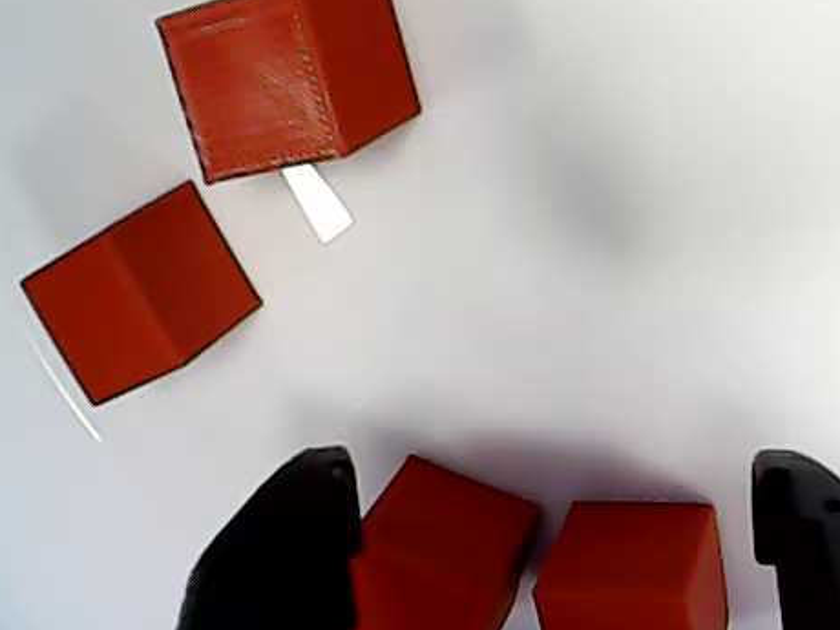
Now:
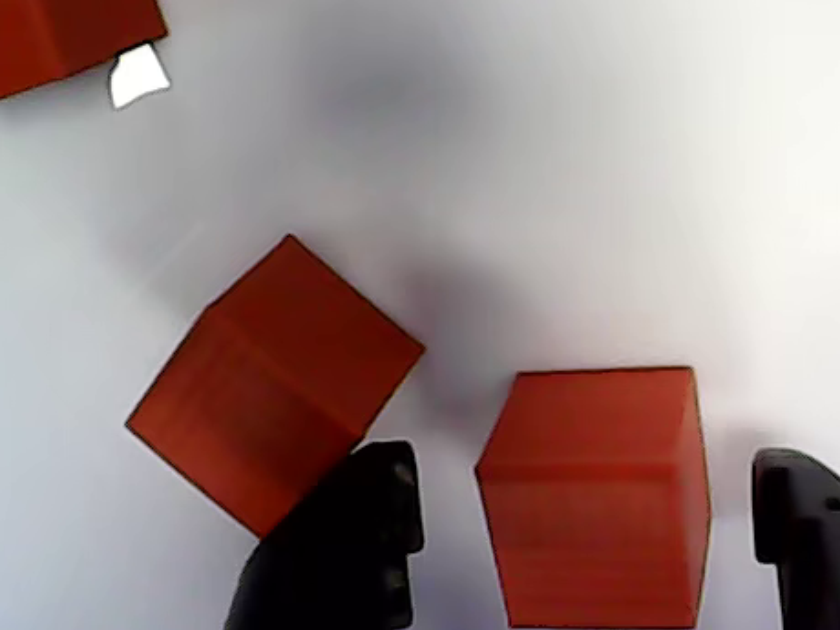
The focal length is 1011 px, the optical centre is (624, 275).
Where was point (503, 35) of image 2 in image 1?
[510, 284]
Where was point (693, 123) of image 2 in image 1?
[656, 326]
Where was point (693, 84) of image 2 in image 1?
[649, 299]
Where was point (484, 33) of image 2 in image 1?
[498, 284]
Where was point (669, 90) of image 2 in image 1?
[634, 306]
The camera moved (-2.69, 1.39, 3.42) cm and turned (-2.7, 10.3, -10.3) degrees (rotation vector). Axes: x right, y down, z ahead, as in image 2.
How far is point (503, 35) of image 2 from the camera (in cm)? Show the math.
Match in image 1: (510, 284)
Lens distortion: small
Corrected for the turn = (510, 284) rotated by (2.7, -10.3, 10.3) degrees = (325, 198)
Disparity in x = 325 - 503 = -178 px
Pixels from centre = 325 - 624 = -299 px
Depth = (focal length * move right - pixels from centre * move ahead) / disparity = (1011 * (-2.69) - (-299) * 3.42) / (-178) = (-2719.59 - (-1022.58)) / (-178) = -1697.01 / (-178) = 9.5 cm
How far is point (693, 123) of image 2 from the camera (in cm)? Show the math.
Match in image 1: (656, 326)
Lens distortion: small
Corrected for the turn = (656, 326) rotated by (2.7, -10.3, 10.3) degrees = (469, 267)
Disparity in x = 469 - 693 = -224 px
Pixels from centre = 469 - 624 = -155 px
Depth = (focal length * move right - pixels from centre * move ahead) / disparity = (1011 * (-2.69) - (-155) * 3.42) / (-224) = (-2719.59 - (-530.1)) / (-224) = -2189.49 / (-224) = 9.8 cm
